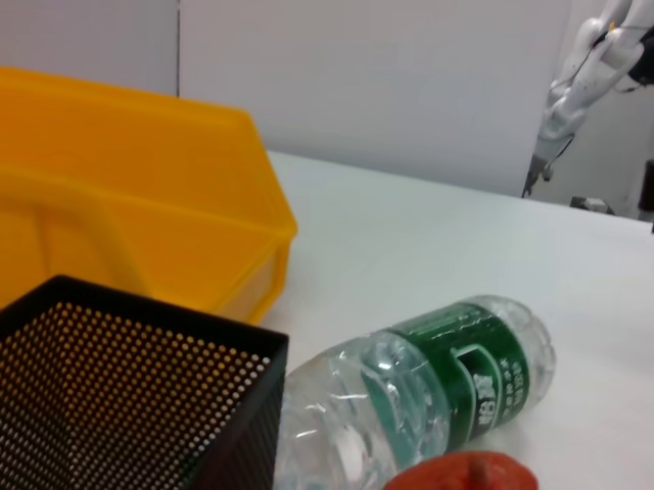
What's farther from the viewpoint: pixel (x=110, y=189) or pixel (x=83, y=348)?
Options: pixel (x=110, y=189) | pixel (x=83, y=348)
pixel (x=110, y=189)
In this picture, how far from the camera is pixel (x=545, y=411)?
Options: 14.8 centimetres | 32.2 centimetres
32.2 centimetres
Work out how far pixel (x=535, y=468) is from the camera's viewpoint.
Options: 53.1 centimetres | 15.2 centimetres | 28.4 centimetres | 8.2 centimetres
28.4 centimetres
Give me the depth of pixel (x=381, y=203).
Options: 29.7 centimetres | 57.6 centimetres
57.6 centimetres
Can you tell how far pixel (x=412, y=85) is from the camera?
Options: 255.1 centimetres | 65.4 centimetres | 103.0 centimetres | 162.1 centimetres
65.4 centimetres
Distance from pixel (x=556, y=250) to pixel (x=83, y=348)?
Options: 29.0 centimetres | 42.6 centimetres | 62.8 centimetres
42.6 centimetres
What's the depth to pixel (x=556, y=250)?
Options: 28.0 centimetres | 51.7 centimetres
51.7 centimetres
